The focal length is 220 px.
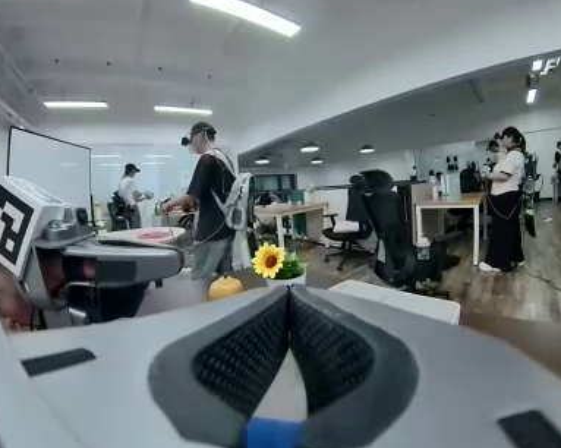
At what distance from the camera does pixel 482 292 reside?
5.008ft

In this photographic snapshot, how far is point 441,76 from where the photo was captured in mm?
1712

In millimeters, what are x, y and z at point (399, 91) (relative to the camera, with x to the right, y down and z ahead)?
(1456, -1570, 2161)

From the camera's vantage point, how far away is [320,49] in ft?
9.289

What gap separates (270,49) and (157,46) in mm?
1949

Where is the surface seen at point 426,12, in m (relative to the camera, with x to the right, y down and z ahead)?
(1.699, -2.356, 1.508)

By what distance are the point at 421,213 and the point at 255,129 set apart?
156.86 inches

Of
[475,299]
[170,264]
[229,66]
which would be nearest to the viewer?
[170,264]

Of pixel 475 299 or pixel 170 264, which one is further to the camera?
pixel 475 299

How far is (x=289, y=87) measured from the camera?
3.631 metres

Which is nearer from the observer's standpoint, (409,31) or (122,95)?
(409,31)

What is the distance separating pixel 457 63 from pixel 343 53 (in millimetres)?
1669

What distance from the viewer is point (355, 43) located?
93.38 inches

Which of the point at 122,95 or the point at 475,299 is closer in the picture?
the point at 475,299

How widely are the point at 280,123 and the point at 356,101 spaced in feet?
5.978

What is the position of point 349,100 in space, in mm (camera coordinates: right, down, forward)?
(994, -1757, 2760)

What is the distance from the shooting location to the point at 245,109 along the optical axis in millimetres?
5039

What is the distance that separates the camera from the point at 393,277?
56.13 inches

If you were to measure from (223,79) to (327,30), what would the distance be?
2.506 meters

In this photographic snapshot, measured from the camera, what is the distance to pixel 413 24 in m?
1.687

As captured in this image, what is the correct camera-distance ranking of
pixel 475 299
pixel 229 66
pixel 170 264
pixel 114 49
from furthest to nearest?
pixel 229 66, pixel 114 49, pixel 475 299, pixel 170 264

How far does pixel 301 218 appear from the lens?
3865 mm

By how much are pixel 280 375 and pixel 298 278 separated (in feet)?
0.769
